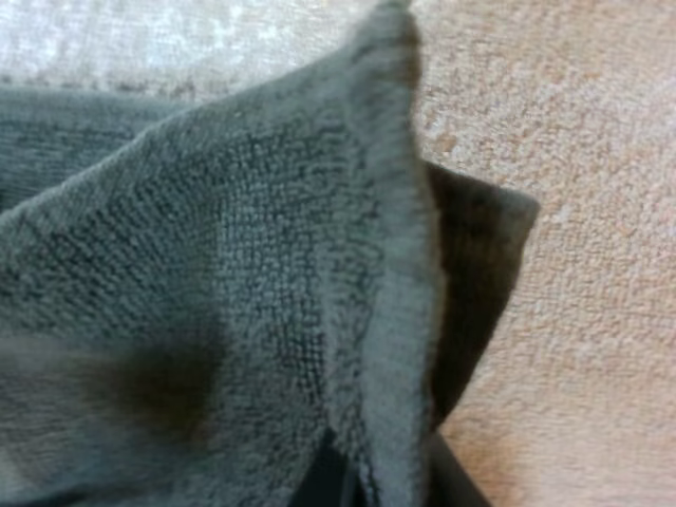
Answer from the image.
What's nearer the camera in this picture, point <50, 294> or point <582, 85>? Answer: Point <50, 294>.
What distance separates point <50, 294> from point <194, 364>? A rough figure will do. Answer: 4cm.
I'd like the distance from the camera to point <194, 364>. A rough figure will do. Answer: 16cm.
